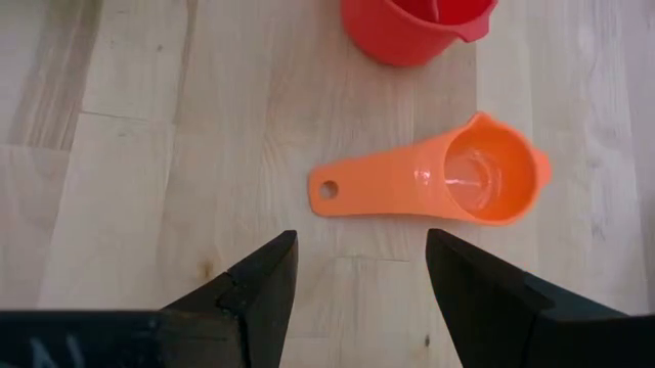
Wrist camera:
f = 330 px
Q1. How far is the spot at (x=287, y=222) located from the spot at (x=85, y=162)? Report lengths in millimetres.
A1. 106 mm

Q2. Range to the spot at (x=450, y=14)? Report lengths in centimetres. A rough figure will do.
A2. 21 cm

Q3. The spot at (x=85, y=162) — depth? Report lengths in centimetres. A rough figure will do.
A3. 16 cm

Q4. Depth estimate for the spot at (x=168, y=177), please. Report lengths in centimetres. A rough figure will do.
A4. 17 cm

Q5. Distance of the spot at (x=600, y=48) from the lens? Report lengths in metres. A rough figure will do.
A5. 0.26 m

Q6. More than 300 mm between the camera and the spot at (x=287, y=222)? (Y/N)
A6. N

